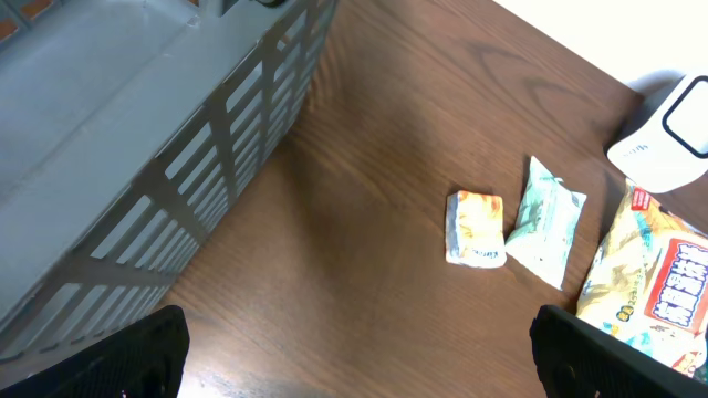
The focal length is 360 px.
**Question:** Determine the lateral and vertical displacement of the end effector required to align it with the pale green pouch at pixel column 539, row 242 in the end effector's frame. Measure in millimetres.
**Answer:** Shift 186 mm to the right and 127 mm down.

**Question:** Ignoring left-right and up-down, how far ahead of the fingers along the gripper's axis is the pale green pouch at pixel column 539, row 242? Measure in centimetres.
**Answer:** That'd be 23.7 cm.

